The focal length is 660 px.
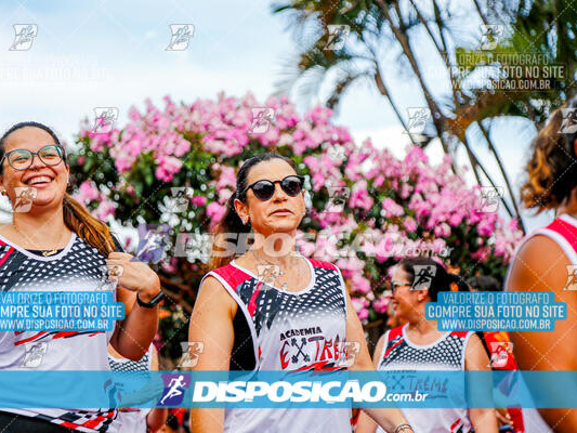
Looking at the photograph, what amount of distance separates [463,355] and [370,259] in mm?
1186

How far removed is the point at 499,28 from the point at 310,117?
5.61 ft

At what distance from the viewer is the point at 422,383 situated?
3.65m

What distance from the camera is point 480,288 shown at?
4.65 metres

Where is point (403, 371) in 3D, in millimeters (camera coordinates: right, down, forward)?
(648, 877, 3733)

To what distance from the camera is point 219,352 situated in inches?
89.2

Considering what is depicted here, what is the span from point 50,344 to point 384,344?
2.13 m

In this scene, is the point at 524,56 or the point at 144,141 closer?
the point at 144,141

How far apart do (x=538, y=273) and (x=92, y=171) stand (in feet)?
12.2

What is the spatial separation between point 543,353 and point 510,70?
454cm

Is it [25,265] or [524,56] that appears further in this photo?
[524,56]

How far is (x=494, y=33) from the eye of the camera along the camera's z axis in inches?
204

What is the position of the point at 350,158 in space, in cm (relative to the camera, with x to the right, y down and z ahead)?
(45, -42, 481)

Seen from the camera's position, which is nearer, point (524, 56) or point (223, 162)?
point (223, 162)

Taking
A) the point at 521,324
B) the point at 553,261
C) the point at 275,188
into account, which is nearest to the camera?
the point at 553,261

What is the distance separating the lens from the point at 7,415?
2.26 meters

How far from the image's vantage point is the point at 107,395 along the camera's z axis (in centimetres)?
247

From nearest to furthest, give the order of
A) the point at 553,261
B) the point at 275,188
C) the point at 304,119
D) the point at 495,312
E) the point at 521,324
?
the point at 553,261 → the point at 521,324 → the point at 275,188 → the point at 495,312 → the point at 304,119

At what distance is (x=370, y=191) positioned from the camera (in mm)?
4806

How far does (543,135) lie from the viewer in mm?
1773

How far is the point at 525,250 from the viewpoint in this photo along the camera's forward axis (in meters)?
1.55

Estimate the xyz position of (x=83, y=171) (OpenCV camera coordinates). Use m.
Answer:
(-1.45, -0.32, 4.65)

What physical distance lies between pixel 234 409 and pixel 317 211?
8.33 ft
